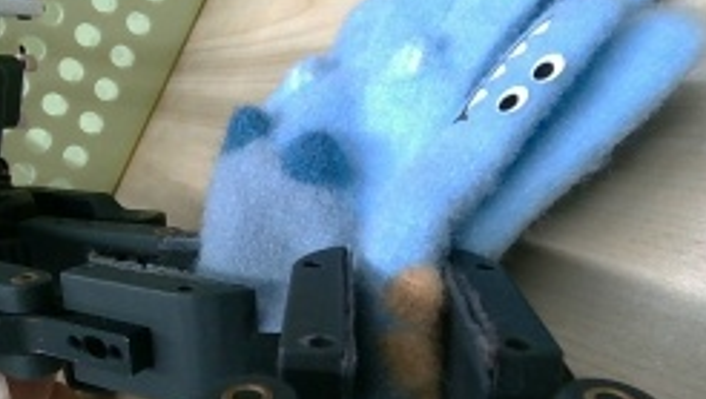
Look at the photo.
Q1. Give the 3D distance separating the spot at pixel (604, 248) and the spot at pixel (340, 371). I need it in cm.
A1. 6.4

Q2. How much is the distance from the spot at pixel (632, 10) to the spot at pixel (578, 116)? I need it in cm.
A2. 2.1

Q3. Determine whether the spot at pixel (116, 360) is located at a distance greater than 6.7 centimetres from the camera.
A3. Yep

